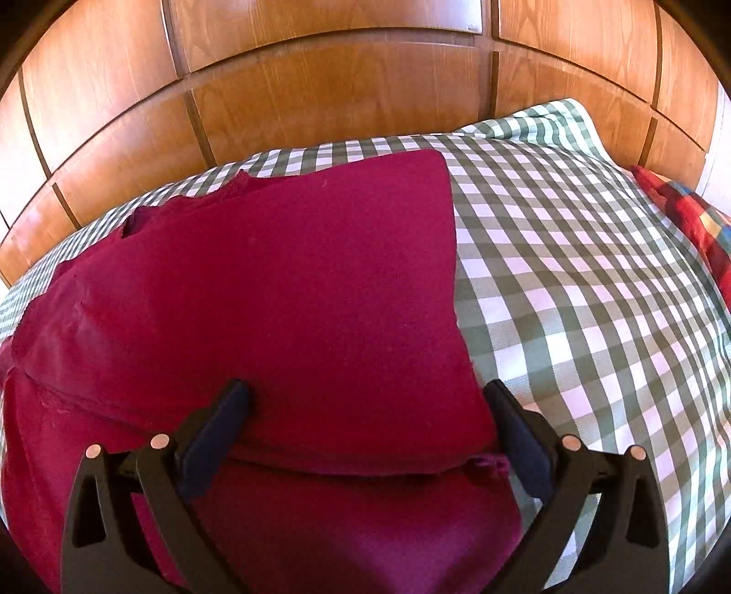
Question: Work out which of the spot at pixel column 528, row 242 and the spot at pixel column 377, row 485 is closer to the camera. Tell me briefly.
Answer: Looks like the spot at pixel column 377, row 485.

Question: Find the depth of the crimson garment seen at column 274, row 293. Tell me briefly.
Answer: 4.7in, roughly.

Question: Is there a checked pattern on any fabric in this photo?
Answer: Yes, there is.

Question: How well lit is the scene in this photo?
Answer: The scene is brightly and fairly evenly lit, with the main items easy to see.

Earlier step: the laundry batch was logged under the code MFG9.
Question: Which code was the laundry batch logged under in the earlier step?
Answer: The laundry batch was logged under the code MFG9.

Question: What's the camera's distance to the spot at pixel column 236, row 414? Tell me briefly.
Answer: About 3.5in.

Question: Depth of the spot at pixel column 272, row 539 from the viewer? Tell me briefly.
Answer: Roughly 2.6in.

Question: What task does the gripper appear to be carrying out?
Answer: It seems to be folding or handling a piece of cloth.

